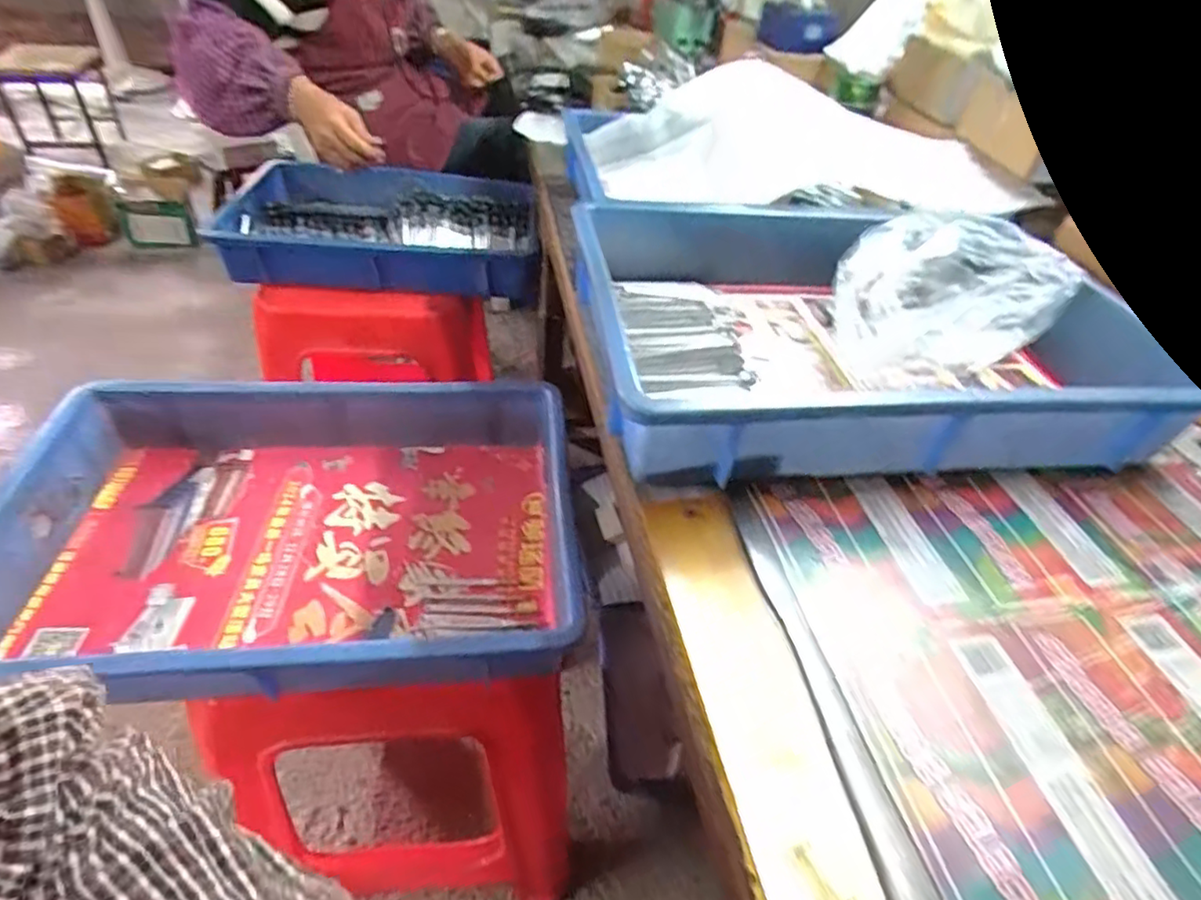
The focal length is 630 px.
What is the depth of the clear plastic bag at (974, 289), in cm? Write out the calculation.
Edge pixels: (832, 283), (1085, 283)
Real size: about 21.4 cm
Apparent size = 1085 - 832 = 253 px
Distance from the camera = focal length * real size / apparent size = 630 * 21.4 / 253 = 53.3 cm
